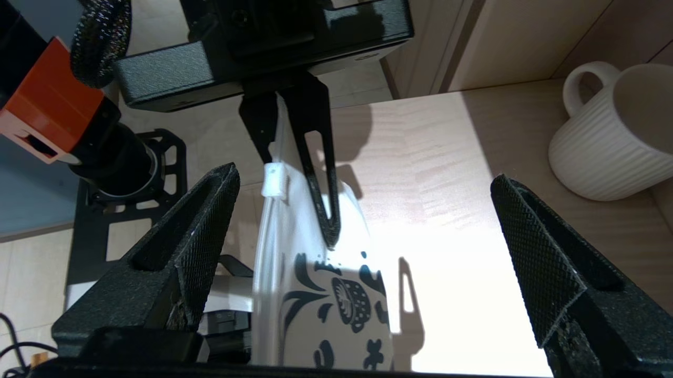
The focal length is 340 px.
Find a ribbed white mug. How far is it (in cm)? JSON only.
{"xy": [615, 142], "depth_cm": 27.4}
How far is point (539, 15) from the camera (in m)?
0.307
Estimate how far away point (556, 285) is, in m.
0.082
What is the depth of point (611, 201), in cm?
33.7
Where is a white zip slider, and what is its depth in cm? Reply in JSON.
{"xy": [274, 180], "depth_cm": 12.4}
